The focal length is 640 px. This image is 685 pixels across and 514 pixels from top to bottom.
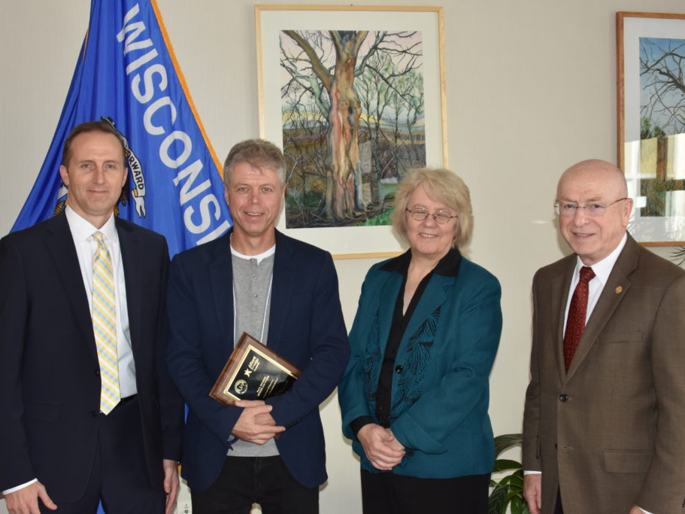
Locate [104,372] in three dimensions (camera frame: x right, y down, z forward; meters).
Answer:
(-0.76, 0.37, 2.06)

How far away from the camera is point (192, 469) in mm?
2155

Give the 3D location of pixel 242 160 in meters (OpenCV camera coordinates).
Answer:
(-0.34, -0.33, 2.18)

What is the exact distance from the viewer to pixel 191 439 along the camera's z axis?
218 centimetres

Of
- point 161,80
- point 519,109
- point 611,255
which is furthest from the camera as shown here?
point 519,109

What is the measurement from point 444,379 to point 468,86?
2002mm

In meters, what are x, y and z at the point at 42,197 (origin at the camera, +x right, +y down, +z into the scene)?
(-1.37, -0.27, 2.94)

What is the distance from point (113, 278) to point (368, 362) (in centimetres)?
92

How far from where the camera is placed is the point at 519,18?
3.59 meters

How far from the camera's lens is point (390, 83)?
11.3 ft

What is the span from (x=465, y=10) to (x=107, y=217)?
233 centimetres

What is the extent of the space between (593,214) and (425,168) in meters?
0.64

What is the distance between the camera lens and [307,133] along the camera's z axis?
11.0 feet

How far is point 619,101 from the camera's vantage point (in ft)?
11.9

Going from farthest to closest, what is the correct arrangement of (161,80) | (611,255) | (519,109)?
(519,109), (161,80), (611,255)

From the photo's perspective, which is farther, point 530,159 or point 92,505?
point 530,159

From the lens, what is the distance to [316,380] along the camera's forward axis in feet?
6.93

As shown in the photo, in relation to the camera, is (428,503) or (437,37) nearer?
(428,503)

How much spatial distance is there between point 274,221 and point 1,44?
1951 millimetres

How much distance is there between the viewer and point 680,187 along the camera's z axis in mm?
3675

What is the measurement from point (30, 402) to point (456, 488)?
139 centimetres

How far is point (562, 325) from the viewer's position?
2063mm

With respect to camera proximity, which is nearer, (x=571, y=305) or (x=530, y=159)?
(x=571, y=305)
